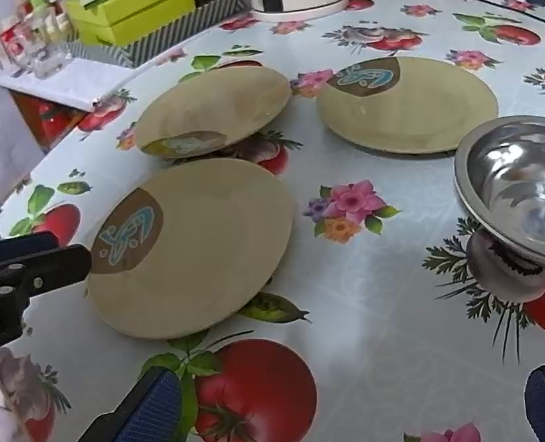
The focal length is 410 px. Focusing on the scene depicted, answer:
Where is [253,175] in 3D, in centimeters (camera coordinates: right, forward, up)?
(-1.4, 29.3, 3.3)

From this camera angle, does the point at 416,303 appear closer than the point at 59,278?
No

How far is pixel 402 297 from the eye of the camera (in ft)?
0.707

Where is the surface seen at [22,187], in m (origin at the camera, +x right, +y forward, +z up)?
(-0.285, 0.404, 0.042)

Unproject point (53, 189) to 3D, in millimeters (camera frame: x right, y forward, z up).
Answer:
(-224, 378, 34)

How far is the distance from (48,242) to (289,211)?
0.149 m

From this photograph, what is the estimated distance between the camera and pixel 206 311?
0.229 meters

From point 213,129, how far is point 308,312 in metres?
0.197

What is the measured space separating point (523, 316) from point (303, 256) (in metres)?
0.134

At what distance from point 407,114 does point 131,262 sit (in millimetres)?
242

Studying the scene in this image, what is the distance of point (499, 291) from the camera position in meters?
0.201

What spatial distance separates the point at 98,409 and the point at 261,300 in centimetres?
12.0

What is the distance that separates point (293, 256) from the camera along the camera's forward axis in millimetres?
251

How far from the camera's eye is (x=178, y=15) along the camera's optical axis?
579 mm

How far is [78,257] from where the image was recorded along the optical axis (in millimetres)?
194

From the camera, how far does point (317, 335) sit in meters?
0.212

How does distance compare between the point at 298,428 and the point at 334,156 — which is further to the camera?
the point at 334,156

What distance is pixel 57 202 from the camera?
0.361 metres

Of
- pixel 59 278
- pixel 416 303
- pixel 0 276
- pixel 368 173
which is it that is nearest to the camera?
pixel 0 276

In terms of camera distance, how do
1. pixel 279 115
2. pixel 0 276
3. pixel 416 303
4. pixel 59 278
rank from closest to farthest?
pixel 0 276, pixel 59 278, pixel 416 303, pixel 279 115

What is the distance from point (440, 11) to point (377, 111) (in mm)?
298

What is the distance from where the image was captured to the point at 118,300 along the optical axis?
9.88 inches
